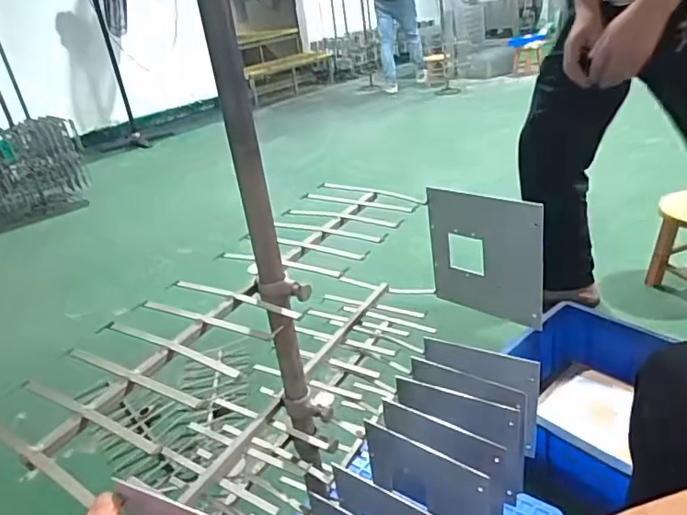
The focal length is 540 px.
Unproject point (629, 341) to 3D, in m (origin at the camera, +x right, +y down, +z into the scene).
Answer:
(0.642, 0.189, 1.202)

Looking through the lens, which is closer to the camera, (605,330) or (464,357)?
(464,357)

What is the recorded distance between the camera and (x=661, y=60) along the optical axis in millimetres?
1062

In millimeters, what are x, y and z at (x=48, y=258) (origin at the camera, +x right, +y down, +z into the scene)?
(-1155, 6, 2099)

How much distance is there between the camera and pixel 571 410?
109.2 cm

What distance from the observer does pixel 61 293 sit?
200.7 centimetres

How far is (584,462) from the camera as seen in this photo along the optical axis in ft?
3.158

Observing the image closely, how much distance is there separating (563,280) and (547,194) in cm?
28.0

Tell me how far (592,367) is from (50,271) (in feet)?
6.168

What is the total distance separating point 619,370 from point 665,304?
0.607m

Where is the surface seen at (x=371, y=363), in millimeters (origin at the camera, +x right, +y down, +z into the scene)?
(39, 150, 754)

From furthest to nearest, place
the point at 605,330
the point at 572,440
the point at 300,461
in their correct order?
the point at 605,330 > the point at 572,440 > the point at 300,461

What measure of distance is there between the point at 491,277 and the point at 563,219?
0.938 meters

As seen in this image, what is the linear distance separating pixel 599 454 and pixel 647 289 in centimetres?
100.5

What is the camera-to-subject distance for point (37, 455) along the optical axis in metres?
0.356

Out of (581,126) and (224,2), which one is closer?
(224,2)

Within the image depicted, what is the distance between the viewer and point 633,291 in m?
1.696

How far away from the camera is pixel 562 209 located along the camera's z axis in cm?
150.4

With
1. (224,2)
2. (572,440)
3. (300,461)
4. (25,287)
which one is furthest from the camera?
(25,287)

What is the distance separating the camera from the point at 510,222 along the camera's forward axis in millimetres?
633

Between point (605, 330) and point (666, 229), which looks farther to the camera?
point (666, 229)

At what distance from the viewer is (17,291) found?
1971mm

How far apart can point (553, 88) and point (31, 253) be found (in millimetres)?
1955
